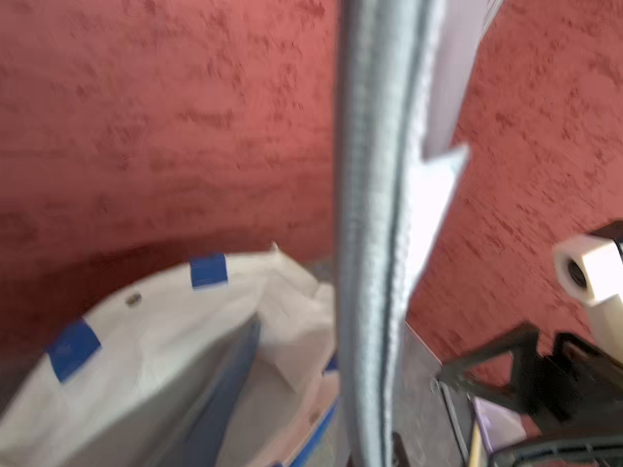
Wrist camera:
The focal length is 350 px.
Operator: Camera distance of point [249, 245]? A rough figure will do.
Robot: It's roughly 66 centimetres from the lens.
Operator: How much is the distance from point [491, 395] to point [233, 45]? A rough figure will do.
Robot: It comes to 40 centimetres.
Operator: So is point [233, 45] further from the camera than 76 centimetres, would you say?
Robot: No
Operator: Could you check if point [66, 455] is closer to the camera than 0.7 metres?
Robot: Yes
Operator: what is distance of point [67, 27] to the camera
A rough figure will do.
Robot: About 32 centimetres from the camera.
